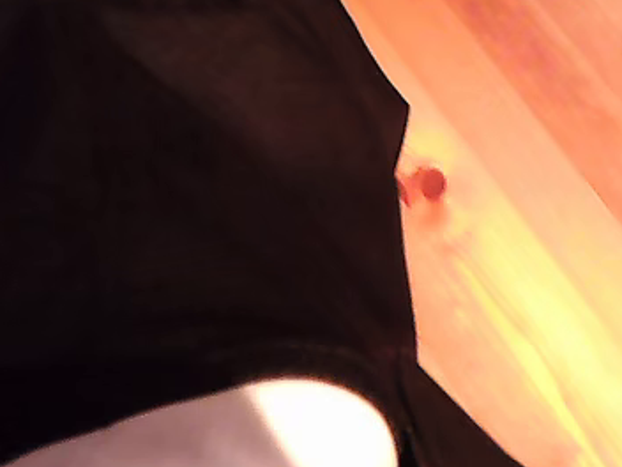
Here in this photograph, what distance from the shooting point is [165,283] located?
256mm

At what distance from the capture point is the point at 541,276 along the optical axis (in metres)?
0.340

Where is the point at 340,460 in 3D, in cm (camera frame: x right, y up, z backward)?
(0.3, -2.6, -9.5)

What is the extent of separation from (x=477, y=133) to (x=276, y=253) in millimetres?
140

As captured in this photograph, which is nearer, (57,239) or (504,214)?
(57,239)

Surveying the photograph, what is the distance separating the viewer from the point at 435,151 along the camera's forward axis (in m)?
0.354

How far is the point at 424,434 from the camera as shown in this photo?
0.100m

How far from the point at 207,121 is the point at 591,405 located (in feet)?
0.612

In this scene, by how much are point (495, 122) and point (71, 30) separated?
0.191 m

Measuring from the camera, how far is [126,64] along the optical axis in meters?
0.292

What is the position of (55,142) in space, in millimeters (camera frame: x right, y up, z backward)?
(-83, 30, -269)

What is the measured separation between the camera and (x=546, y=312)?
0.331 metres

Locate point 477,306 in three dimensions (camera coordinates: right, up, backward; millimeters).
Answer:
(68, -30, -323)

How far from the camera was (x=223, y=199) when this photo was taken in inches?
10.87

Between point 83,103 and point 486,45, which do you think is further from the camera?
point 486,45

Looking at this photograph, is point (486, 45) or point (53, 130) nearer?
point (53, 130)

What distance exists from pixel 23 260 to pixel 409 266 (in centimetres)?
14.5

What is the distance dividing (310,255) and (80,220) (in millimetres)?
75

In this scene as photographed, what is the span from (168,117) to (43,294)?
0.077 m

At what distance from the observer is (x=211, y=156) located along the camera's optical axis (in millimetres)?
281

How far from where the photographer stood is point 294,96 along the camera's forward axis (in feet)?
0.990
